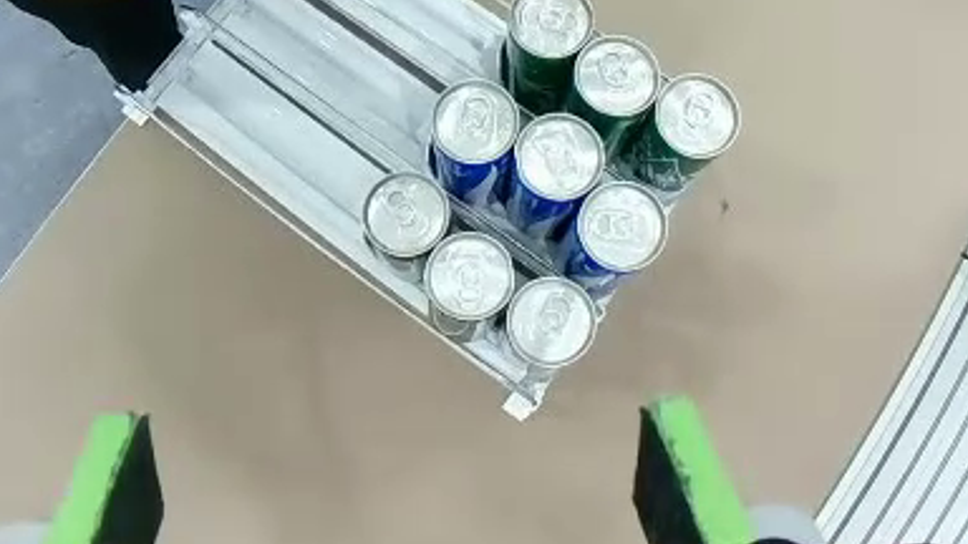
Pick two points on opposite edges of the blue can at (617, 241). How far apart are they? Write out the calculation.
Actual span ≈ 4.7 cm
Opposite edges: (581, 214), (647, 263)
Span in pixels = √((647 − 581)² + (263 − 214)²) = 82 px
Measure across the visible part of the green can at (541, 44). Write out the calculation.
Actual span ≈ 4.4 cm
Opposite edges: (507, 31), (575, 57)
Span in pixels = √((575 − 507)² + (57 − 31)²) = 73 px
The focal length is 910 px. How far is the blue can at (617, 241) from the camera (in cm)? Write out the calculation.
Depth = focal length × actual span ÷ span in pixels = 910 × 4.7 ÷ 82 = 52.2 cm
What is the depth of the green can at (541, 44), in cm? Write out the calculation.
Depth = focal length × actual span ÷ span in pixels = 910 × 4.4 ÷ 73 = 54.8 cm
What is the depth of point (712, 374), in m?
0.608
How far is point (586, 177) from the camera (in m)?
0.508
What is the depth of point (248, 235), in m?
0.659
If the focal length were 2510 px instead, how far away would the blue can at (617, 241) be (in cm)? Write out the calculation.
Depth = focal length × actual span ÷ span in pixels = 2510 × 4.7 ÷ 82 = 143.9 cm
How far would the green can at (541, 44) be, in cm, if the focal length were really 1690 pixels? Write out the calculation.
Depth = focal length × actual span ÷ span in pixels = 1690 × 4.4 ÷ 73 = 101.9 cm
